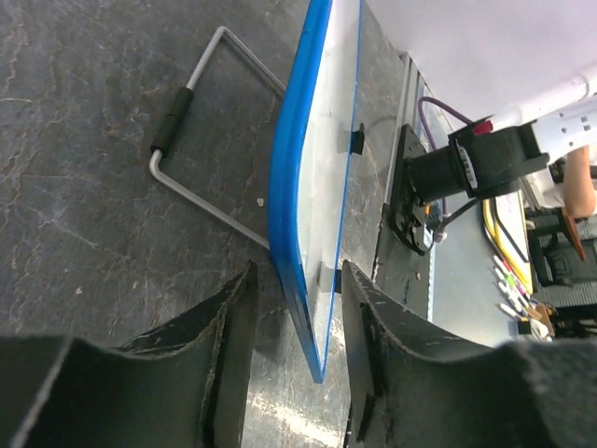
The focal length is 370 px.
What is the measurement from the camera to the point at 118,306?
0.18 meters

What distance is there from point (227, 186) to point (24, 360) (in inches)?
8.85

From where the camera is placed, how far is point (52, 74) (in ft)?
0.60

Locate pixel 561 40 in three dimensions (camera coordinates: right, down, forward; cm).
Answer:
(42.7, -30.6, 60.2)

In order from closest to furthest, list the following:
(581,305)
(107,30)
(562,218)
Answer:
(107,30) → (562,218) → (581,305)

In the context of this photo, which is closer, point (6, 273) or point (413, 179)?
point (6, 273)

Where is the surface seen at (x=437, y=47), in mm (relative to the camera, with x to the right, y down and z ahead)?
(240, -319, 651)

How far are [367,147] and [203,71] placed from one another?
0.23 meters

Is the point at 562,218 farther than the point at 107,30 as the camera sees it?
Yes

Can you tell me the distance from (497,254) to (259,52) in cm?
65.9

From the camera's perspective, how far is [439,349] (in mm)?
68

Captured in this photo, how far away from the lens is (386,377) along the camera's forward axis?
70 mm

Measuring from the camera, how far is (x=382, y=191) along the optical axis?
0.44 metres

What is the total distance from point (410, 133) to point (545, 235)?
4105 mm

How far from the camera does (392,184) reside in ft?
1.52

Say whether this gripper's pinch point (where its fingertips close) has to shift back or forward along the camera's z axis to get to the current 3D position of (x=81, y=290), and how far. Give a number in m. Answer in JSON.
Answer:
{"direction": "forward", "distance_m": 0.018}

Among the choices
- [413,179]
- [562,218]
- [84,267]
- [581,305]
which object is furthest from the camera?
[581,305]

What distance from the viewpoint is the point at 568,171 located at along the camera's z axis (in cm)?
127.5

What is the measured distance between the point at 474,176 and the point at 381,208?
10.9 centimetres

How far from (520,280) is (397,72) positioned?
545 millimetres

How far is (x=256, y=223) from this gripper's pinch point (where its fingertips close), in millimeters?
121

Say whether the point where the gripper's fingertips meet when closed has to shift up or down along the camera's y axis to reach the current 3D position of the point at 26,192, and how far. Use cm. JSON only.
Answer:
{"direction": "up", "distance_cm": 3.4}

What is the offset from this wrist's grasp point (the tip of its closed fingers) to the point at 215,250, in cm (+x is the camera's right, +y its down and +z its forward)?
(-5.4, -0.3, 8.1)

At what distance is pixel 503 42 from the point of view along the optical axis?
24.48 inches

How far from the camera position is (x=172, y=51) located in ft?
0.80

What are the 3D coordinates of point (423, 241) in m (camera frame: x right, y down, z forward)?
(0.157, 0.021, 0.479)

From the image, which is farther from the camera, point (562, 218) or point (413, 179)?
point (562, 218)
